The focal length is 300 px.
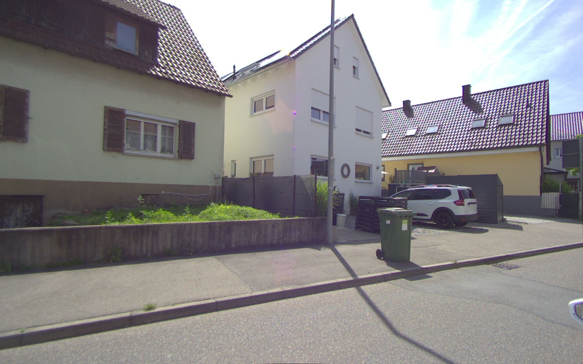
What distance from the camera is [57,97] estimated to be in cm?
833

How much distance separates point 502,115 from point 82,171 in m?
23.0

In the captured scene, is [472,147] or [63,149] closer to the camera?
[63,149]

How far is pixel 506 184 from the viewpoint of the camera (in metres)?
18.1

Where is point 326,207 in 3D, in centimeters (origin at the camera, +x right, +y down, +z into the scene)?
(90, 60, 812)

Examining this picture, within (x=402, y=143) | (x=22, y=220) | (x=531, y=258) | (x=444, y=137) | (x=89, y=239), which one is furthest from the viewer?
(x=402, y=143)

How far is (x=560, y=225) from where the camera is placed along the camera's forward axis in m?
11.8

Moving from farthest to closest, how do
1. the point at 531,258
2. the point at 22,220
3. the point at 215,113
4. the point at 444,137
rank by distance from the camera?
1. the point at 444,137
2. the point at 215,113
3. the point at 22,220
4. the point at 531,258

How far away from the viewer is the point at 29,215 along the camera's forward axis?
25.7 feet

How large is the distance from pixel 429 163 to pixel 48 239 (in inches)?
830

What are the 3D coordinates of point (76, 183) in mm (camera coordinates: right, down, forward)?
(-6243, -18, 8607)

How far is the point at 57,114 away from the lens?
8.32 m

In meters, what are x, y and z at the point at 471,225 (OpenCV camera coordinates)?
(7.04, 1.58, 11.83)

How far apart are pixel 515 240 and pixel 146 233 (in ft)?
32.9

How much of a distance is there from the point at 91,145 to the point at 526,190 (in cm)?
2135

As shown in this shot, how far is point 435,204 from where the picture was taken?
11.9 meters

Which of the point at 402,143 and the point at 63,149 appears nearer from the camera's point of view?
the point at 63,149

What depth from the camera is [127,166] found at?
9563 millimetres

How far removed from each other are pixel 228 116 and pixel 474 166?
15.6 metres

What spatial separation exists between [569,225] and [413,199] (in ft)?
19.9

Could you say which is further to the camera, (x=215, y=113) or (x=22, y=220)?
(x=215, y=113)

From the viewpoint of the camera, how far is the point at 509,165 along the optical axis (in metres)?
18.0

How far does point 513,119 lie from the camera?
18.7m
